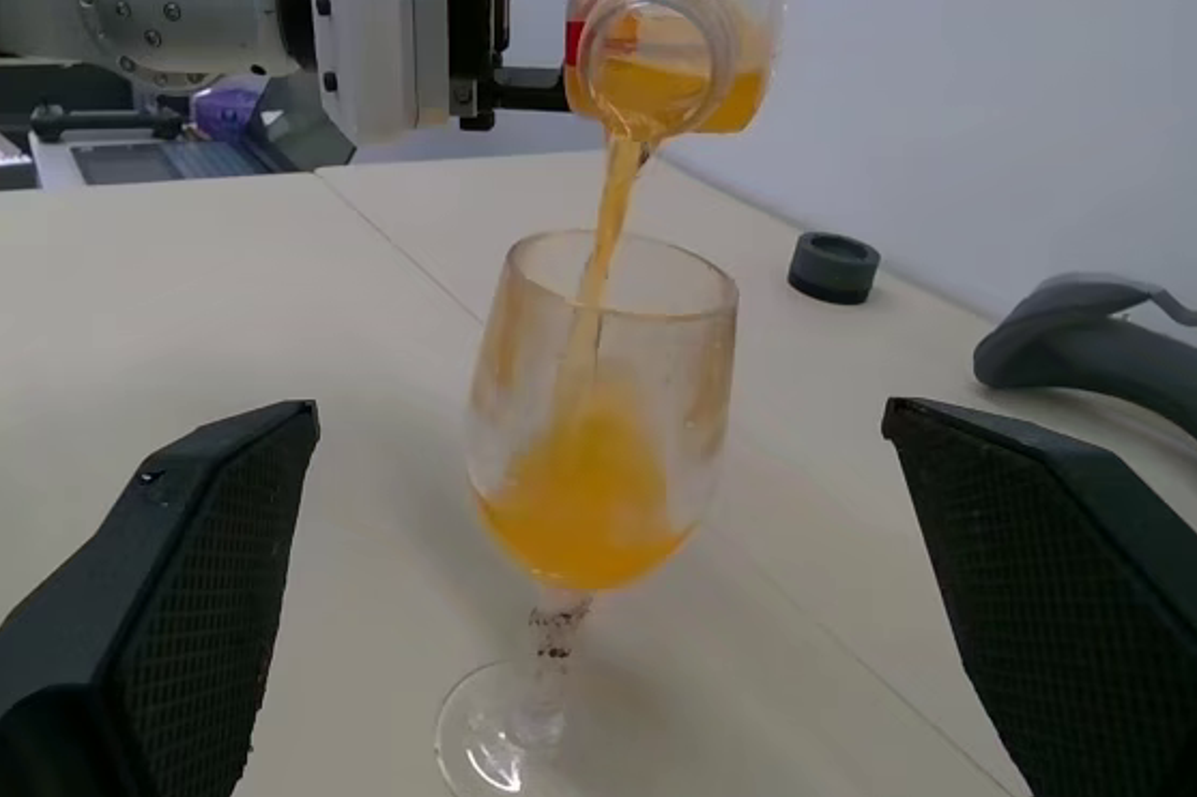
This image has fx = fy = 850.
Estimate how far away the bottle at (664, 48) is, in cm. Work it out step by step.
Real size: about 5.9 cm
Edges: (566, 58), (776, 38)
Size in the image = sqrt((776 - 566)^2 + (58 - 38)^2) = 211 px
Distance from the camera = focal length * real size / size in the image = 850 * 5.9 / 211 = 23.8 cm
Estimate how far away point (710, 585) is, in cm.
35.5
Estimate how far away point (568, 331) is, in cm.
20.0
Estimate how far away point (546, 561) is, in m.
0.22
